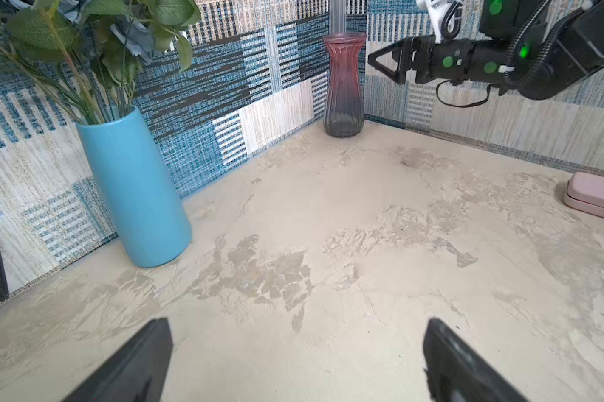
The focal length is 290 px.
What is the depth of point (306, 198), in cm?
54.4
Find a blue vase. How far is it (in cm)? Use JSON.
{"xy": [130, 171], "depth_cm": 36.2}
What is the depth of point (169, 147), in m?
0.565
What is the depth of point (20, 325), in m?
0.382
